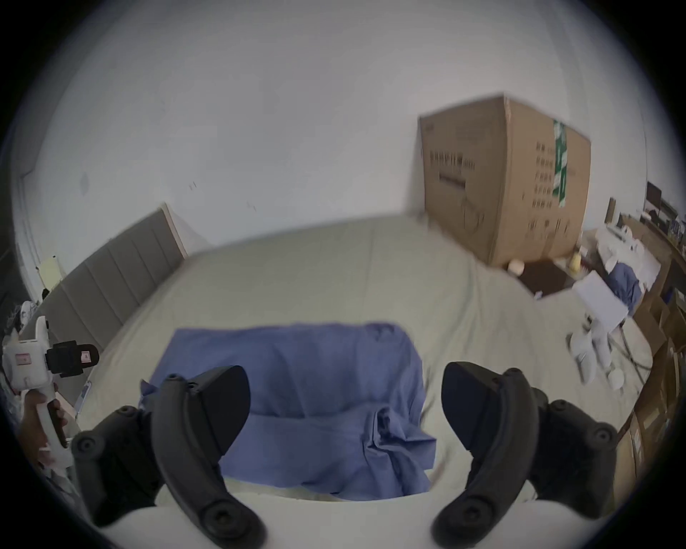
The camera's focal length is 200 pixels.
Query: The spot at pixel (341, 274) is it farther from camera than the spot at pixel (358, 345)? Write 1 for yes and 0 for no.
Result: 1
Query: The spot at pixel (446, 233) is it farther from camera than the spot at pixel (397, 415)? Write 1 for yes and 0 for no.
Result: 1
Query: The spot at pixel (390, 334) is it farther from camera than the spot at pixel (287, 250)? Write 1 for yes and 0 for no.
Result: 0
